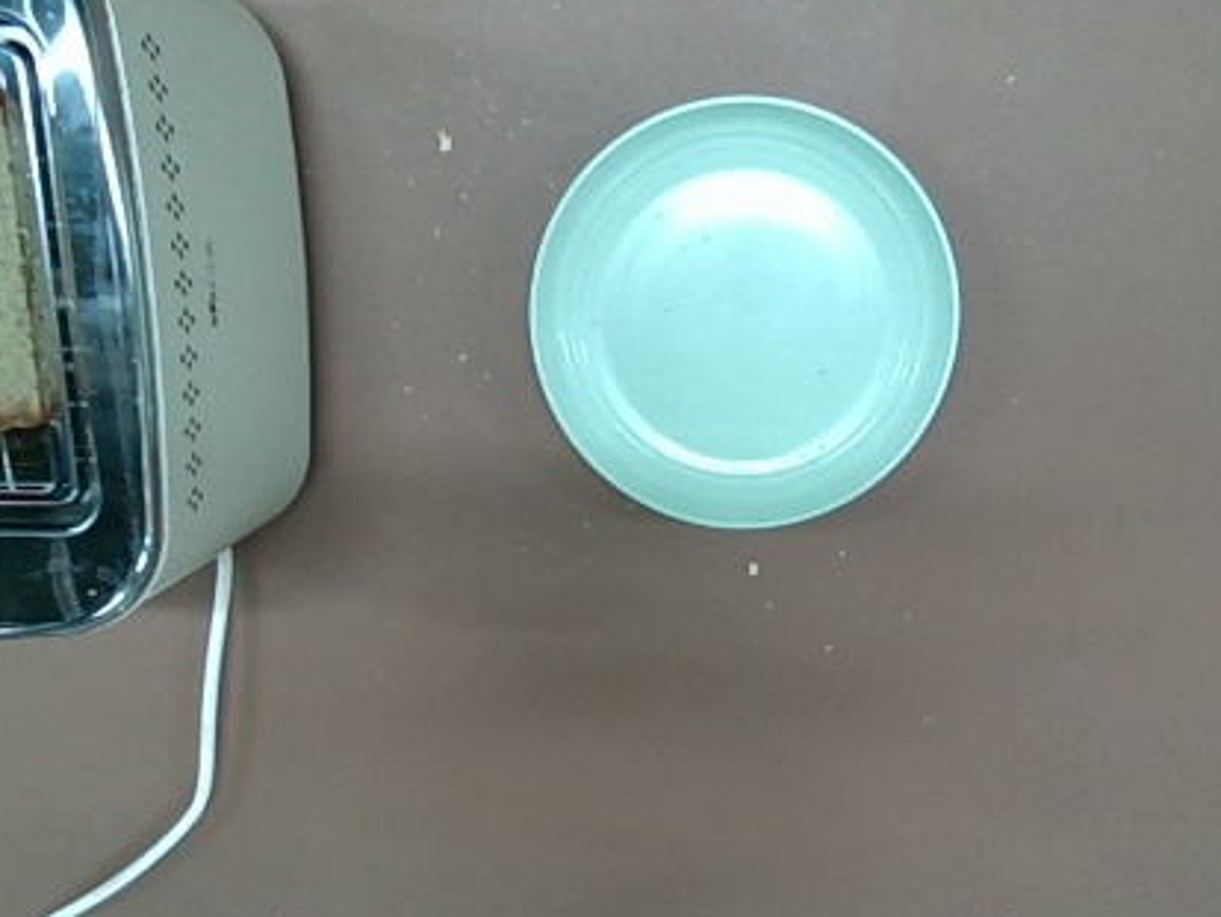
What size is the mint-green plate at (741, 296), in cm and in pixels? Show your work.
Real size ≈ 19.8 cm
Edge pixels: (744, 98), (744, 526)
Size in the image = 526 - 98 = 428 px
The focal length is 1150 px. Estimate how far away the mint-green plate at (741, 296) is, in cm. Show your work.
Depth = focal length · real size / size in the image = 1150 · 19.8 / 428 = 53.2 cm
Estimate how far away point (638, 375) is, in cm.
55.5
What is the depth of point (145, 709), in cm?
60.6
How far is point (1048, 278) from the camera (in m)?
0.548
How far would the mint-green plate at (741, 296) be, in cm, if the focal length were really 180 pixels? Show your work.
Depth = focal length · real size / size in the image = 180 · 19.8 / 428 = 8.3 cm
